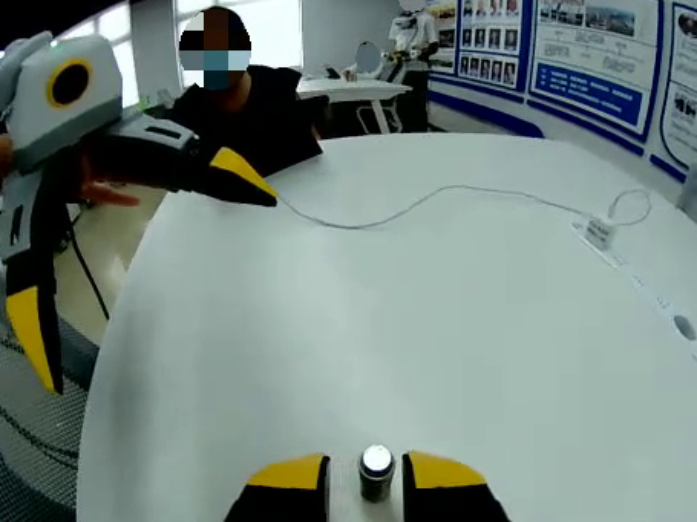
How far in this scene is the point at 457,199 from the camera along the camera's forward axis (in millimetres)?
427

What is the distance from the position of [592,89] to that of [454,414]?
8.260 ft

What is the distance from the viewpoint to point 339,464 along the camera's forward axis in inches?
6.21

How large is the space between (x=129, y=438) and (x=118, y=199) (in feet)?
0.621

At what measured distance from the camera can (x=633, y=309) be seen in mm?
239

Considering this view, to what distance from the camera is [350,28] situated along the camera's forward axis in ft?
11.747

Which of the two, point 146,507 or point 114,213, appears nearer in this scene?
point 146,507

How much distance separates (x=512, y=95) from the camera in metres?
2.411

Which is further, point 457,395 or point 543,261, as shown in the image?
point 543,261

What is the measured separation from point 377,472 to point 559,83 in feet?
9.125

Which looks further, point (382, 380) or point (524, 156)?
point (524, 156)

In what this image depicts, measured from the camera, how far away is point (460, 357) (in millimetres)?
216

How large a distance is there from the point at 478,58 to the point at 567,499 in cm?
360.8

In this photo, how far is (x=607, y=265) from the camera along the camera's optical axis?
0.990ft

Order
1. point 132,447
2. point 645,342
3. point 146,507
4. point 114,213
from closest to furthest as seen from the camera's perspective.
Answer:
point 146,507 → point 132,447 → point 645,342 → point 114,213

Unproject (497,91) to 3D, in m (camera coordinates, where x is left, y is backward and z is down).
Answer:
(-1.381, -2.582, -1.700)

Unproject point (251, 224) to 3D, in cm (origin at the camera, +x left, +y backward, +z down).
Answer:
(12.1, -39.2, -4.8)

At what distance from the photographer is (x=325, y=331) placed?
0.244 metres

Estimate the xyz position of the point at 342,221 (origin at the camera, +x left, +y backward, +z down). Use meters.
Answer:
(0.008, -0.384, -0.048)

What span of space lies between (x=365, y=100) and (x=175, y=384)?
2.258 metres

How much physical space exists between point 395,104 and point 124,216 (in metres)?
2.554

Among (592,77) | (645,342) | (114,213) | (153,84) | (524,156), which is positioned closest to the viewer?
(645,342)

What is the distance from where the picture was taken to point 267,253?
1.105 ft
